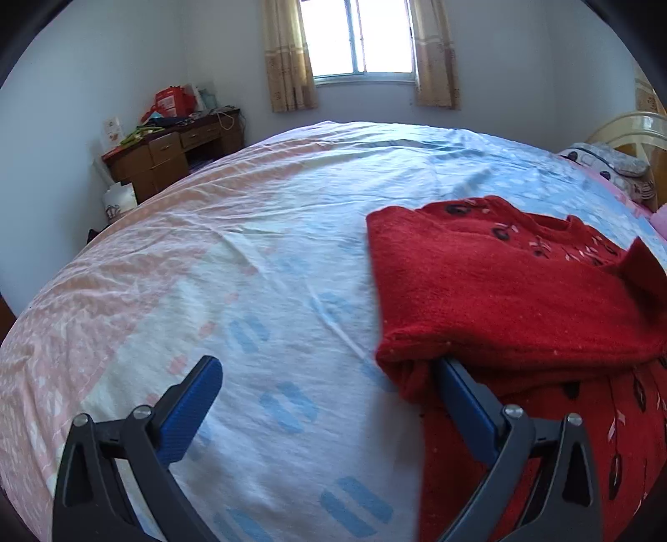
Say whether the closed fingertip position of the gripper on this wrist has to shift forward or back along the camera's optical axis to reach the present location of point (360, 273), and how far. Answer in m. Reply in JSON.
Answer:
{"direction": "forward", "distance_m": 0.057}

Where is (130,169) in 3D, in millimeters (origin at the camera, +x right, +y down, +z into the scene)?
(-1300, -763, 1203)

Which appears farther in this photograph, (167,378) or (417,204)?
(417,204)

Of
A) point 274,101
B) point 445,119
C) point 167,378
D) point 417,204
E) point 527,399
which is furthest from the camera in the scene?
point 274,101

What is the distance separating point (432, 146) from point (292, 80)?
1724 mm

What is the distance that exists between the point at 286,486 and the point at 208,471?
0.123ft

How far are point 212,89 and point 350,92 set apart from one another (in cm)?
132.7

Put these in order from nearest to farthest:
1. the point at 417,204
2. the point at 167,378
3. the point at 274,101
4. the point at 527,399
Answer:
the point at 527,399 → the point at 167,378 → the point at 417,204 → the point at 274,101

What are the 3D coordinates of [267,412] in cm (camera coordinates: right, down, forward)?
(-2.8, 6.2, 11.1)

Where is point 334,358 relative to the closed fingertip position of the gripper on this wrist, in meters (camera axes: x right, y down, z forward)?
(0.005, 0.005, 0.003)

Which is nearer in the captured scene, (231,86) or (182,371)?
(182,371)

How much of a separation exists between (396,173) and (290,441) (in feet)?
1.270

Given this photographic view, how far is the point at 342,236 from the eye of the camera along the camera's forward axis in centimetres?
23.0

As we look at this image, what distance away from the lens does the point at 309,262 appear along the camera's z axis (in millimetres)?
202

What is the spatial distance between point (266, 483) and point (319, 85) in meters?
2.321

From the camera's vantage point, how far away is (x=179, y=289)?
18.6 cm

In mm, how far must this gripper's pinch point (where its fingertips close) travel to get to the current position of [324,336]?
16

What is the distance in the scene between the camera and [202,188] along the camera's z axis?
1.178 ft

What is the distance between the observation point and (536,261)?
0.488 ft

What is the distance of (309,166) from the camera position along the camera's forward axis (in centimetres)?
42.9

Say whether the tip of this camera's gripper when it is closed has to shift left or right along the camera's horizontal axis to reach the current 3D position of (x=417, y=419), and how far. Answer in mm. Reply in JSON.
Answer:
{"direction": "right", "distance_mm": 42}

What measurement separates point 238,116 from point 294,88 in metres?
0.606

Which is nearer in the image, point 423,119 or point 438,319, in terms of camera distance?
point 438,319

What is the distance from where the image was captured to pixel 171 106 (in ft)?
4.661

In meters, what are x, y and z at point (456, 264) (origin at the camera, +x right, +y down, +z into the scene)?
(0.083, -0.013, 0.146)

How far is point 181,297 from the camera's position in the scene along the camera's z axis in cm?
17.9

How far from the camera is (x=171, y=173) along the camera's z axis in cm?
134.8
